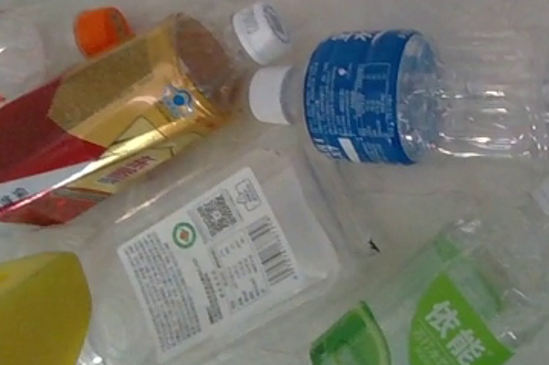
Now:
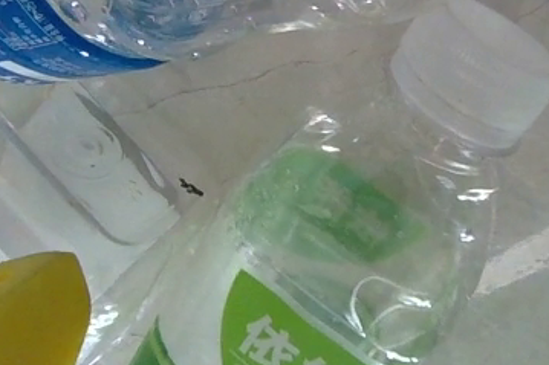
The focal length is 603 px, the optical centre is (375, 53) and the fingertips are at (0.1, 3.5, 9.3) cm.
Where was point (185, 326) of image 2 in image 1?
[390, 302]
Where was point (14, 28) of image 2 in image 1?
[372, 124]
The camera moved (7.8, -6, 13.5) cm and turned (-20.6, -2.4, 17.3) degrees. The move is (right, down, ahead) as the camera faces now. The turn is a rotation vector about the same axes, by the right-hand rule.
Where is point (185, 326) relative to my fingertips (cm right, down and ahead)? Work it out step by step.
Same point in image 1: (390, 302)
Lens distortion: small
Without the rotation = (390, 302) rotated by (20.6, 2.4, -17.3) degrees = (450, 58)
Disparity in y = 58 - 326 = -268 px
Pixels from centre = 58 - 53 = 5 px
Depth = (focal length * move down - pixels from centre * move ahead) / disparity = (603 * (-6) - 5 * 13.5) / (-268) = (-3618 - 67.5) / (-268) = -3685.5 / (-268) = 13.8 cm
Right of the camera = (x - centre x) * depth / focal length = (185 - 375) * 13.8 / 603 = -4.3 cm
Down from the camera = (y - centre y) * depth / focal length = (326 - 53) * 13.8 / 603 = 6.2 cm
Offset = (right, down, depth) - fingertips = (-4.3, 6.2, 13.8) - (0.1, 3.5, 9.3) = (-4.4, 2.7, 4.5) cm
If I closed now, would that point be between the fingertips? no
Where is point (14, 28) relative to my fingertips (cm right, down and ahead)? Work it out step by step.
Same point in image 1: (372, 124)
Lens distortion: small
Without the rotation = (372, 124) rotated by (20.6, 2.4, -17.3) degrees = (386, -99)
Disparity in x = 386 - 14 = 372 px
Pixels from centre = 386 - 375 = 11 px
Depth = (focal length * move right - pixels from centre * move ahead) / disparity = (603 * 7.8 - 11 * 13.5) / 372 = (4703.4 - 148.5) / 372 = 4554.9 / 372 = 12.2 cm
Right of the camera = (x - centre x) * depth / focal length = (14 - 375) * 12.2 / 603 = -7.3 cm
Down from the camera = (y - centre y) * depth / focal length = (28 - 53) * 12.2 / 603 = -0.5 cm
Offset = (right, down, depth) - fingertips = (-7.3, -0.5, 12.2) - (0.1, 3.5, 9.3) = (-7.4, -4.0, 2.9) cm
If I closed now, would that point be between the fingertips? no
